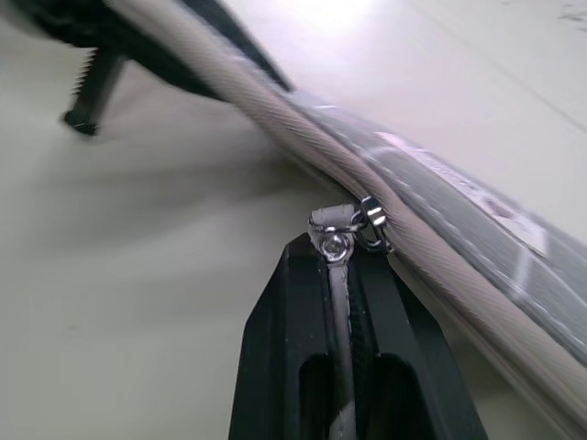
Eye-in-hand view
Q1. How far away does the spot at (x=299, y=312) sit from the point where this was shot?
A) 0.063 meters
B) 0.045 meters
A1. A

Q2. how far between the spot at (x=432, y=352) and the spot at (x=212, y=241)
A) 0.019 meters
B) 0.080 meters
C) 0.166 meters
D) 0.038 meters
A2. B

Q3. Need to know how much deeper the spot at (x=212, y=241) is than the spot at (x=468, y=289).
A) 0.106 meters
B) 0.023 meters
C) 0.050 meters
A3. C

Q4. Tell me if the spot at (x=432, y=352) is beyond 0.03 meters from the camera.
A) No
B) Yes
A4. B

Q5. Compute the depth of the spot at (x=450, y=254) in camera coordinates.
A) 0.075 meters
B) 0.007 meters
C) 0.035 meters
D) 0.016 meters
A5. A

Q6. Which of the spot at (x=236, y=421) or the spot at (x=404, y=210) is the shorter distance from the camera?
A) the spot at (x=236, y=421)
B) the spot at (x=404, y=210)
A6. A

